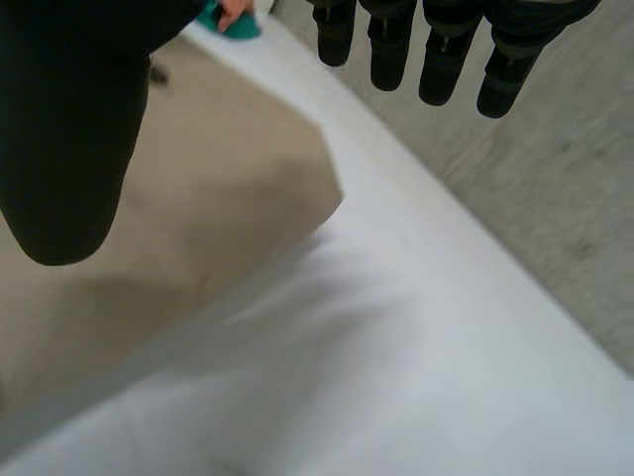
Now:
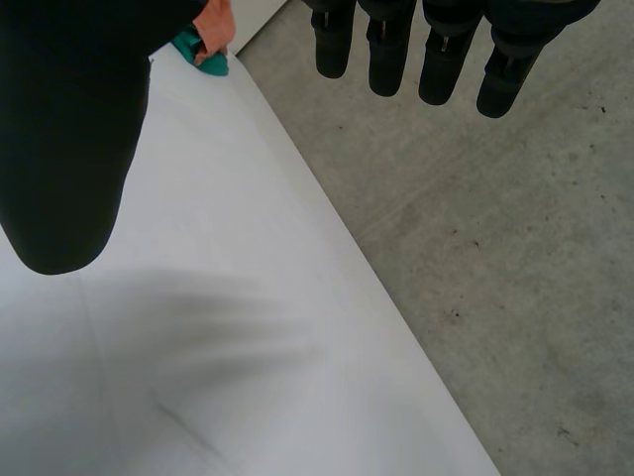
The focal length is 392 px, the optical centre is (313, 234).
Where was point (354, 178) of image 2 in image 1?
[424, 112]
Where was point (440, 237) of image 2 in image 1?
[545, 156]
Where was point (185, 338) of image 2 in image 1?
[241, 356]
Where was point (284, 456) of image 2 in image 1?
out of view
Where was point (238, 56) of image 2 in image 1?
[272, 11]
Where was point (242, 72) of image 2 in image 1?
[278, 29]
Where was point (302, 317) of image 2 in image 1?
[388, 292]
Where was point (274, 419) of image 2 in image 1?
[370, 433]
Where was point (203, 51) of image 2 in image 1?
[226, 15]
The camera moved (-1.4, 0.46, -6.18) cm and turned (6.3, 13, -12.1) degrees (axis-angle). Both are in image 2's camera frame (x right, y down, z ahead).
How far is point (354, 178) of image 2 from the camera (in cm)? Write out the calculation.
Same point in image 1: (424, 112)
Lens distortion: small
With the camera's turn undone = (424, 112) rotated by (-6.3, -13, 12.1) degrees = (348, 177)
Disparity in x = 348 − 354 = -6 px, too small to triangulate
Depth by eye ≈ 75.4 cm
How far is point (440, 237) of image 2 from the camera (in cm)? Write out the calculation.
Same point in image 1: (545, 156)
Lens distortion: small
With the camera's turn undone = (545, 156) rotated by (-6.3, -13, 12.1) degrees = (442, 241)
Disparity in y = 241 − 237 = 4 px, too small to triangulate
Depth by eye ≈ 65.4 cm
